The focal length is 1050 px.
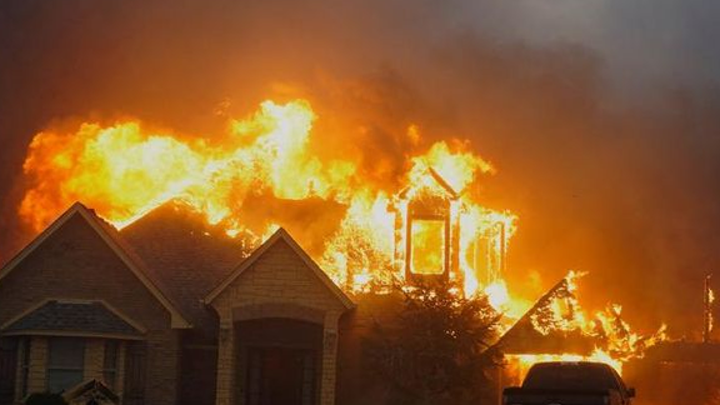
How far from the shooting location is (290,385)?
3083 cm

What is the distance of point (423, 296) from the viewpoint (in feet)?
90.1

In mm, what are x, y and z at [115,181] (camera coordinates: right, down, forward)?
(-9774, -810, 42789)

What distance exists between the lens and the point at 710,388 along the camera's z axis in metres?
33.8

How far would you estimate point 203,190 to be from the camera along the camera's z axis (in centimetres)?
3740

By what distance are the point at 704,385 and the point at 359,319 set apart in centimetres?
1199

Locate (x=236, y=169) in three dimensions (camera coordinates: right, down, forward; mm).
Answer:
(-4525, -1211, 39095)

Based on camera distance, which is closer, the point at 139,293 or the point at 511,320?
the point at 139,293

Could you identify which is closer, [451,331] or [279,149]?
[451,331]

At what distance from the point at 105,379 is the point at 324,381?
5734 millimetres

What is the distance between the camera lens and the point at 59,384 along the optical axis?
1090 inches

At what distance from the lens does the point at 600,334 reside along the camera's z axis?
30.6 m

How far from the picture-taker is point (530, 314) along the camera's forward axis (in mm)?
30096

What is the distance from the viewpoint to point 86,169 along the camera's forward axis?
43200 mm

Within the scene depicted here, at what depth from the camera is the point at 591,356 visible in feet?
98.1

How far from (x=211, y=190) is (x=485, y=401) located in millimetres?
13424

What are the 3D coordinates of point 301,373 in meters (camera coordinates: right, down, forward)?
(-1.70, 5.01, 30.73)

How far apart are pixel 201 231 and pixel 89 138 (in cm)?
1143

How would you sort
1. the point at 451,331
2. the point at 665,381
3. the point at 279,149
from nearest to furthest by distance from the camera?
the point at 451,331 < the point at 665,381 < the point at 279,149

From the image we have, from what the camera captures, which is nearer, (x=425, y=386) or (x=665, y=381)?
(x=425, y=386)

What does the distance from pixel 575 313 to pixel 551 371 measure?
9686mm

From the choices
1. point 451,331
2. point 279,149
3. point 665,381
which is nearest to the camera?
point 451,331

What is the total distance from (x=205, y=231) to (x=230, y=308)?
6.68 metres
